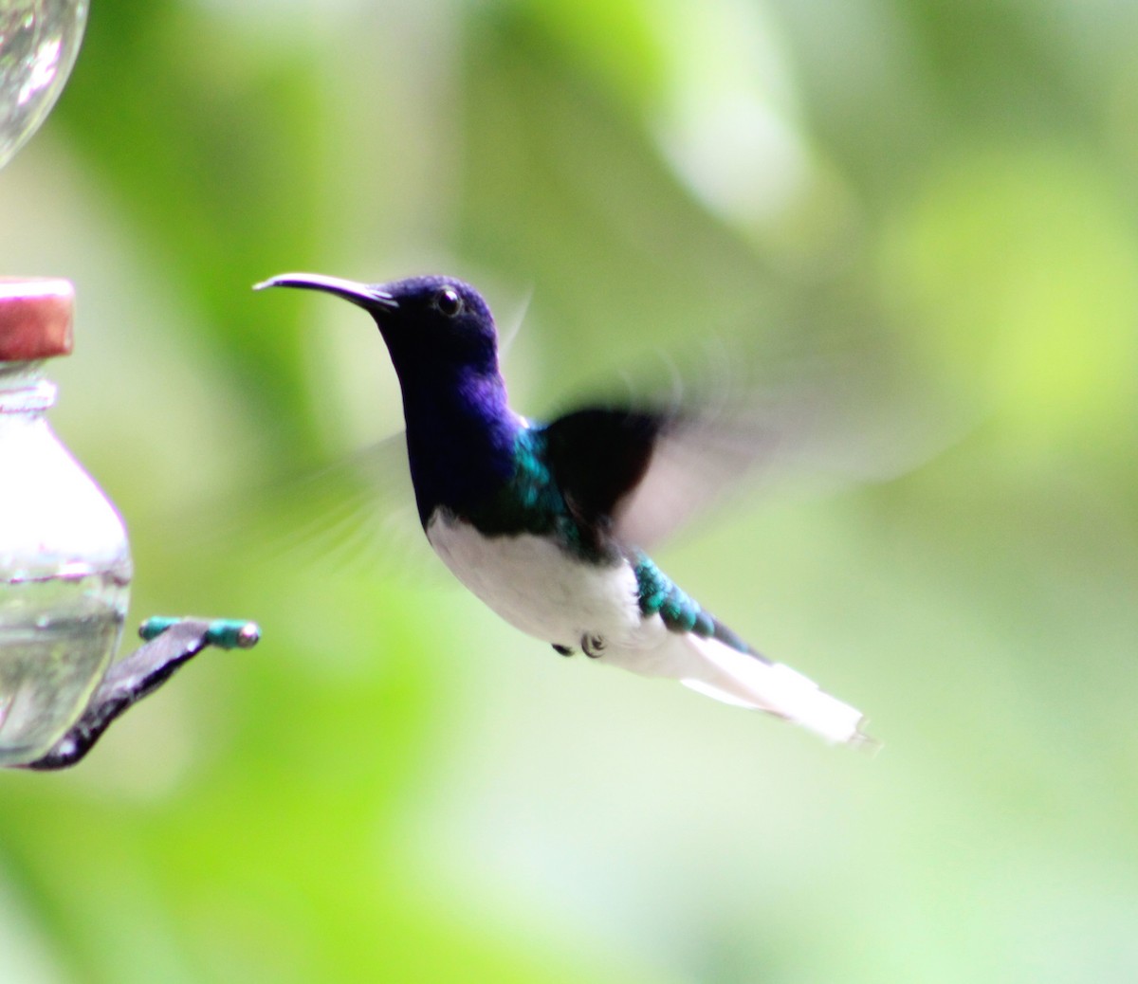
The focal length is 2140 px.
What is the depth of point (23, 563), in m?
0.29
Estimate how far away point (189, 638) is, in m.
0.29
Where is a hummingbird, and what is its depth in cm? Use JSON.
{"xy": [559, 505], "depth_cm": 31.0}
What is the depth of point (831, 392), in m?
0.27
